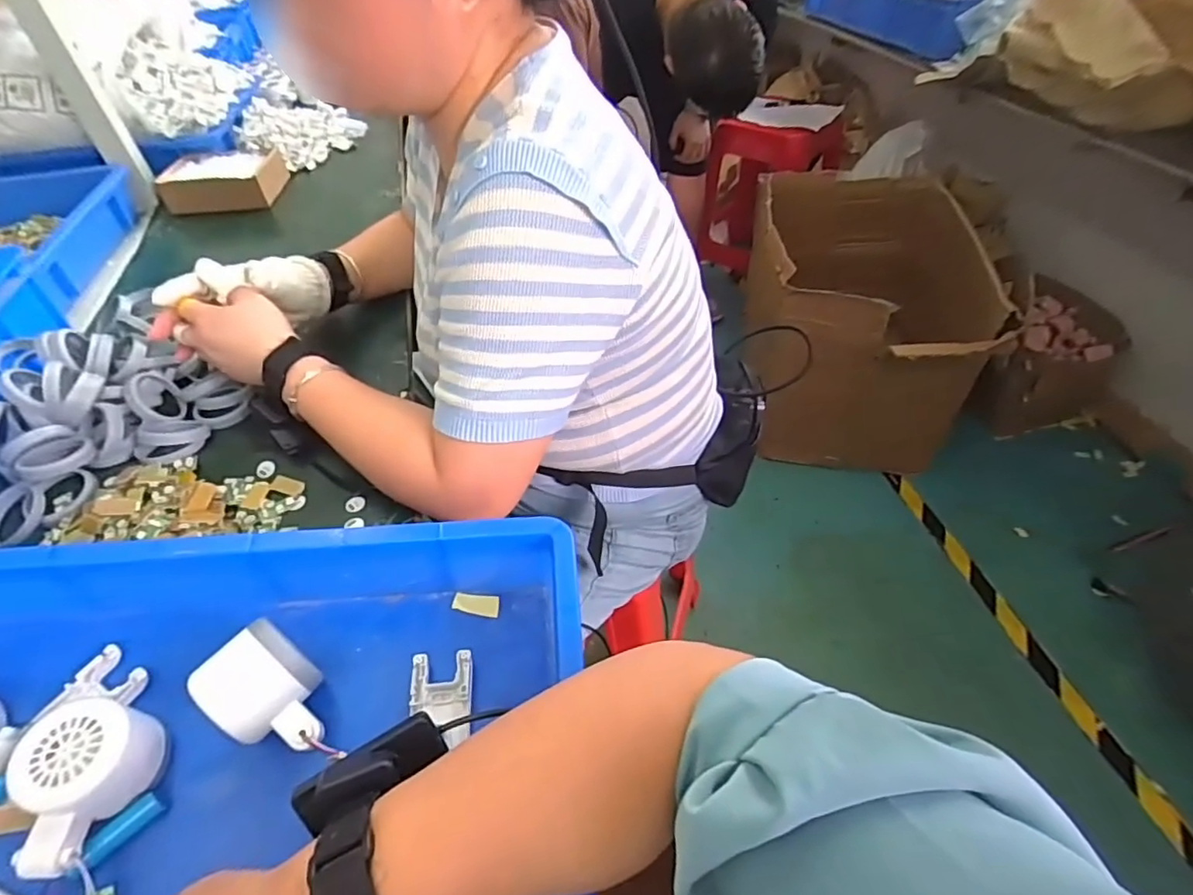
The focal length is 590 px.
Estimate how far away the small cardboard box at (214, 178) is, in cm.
97.7
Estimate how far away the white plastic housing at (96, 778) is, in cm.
33.7
